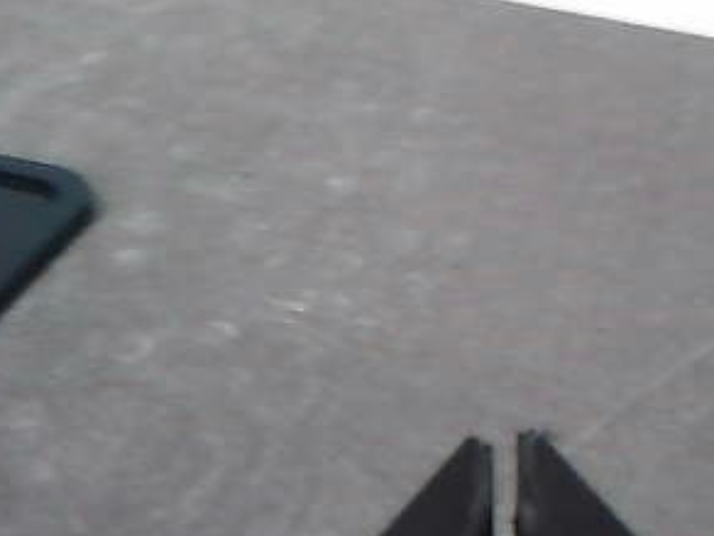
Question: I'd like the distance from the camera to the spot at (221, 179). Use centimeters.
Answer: The depth is 48.4 cm.

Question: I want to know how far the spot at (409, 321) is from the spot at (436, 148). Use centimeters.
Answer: Just about 14.5 cm.

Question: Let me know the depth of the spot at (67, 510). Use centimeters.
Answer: It's 32.3 cm away.

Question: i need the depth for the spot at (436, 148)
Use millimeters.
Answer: It's roughly 527 mm from the lens.

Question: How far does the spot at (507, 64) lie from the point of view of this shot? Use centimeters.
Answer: Looks like 62.2 cm.

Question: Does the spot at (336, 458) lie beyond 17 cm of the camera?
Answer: Yes.

